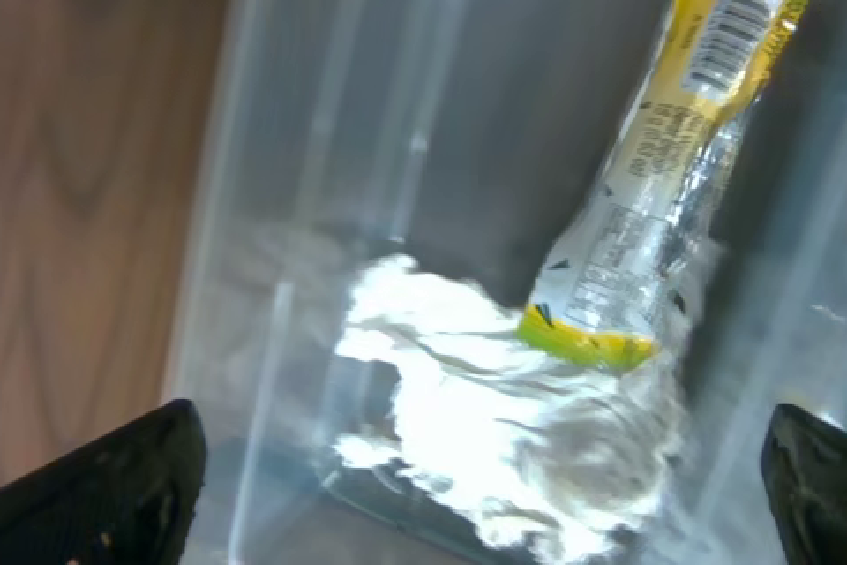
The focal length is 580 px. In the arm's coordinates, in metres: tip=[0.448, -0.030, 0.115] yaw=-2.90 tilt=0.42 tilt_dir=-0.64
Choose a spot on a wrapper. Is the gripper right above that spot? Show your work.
Wrapper: at (606, 299)
Where the gripper would land: (559, 320)
Offset right in the image ≈ 0.015 m
Offset up in the image ≈ 0.008 m
Image right, in the arm's axes = (cos(yaw), sin(yaw)) = (cos(-2.90), sin(-2.90)) = (-0.971, -0.239)
Image up, in the arm's axes = (-sin(yaw), cos(yaw)) = (0.239, -0.971)
Move = offset right × image right + offset up × image up = 0.015 × (-0.971, -0.239) + 0.008 × (0.239, -0.971) = (-0.013, -0.011) m
Goal = tip + move = (0.448, -0.030) + (-0.013, -0.011) = (0.435, -0.041) m
Distance to move = √((-0.013)² + (-0.011)²) = 0.017 m
Lined up (within 0.02 m)? 0.017 < 0.02, so yes
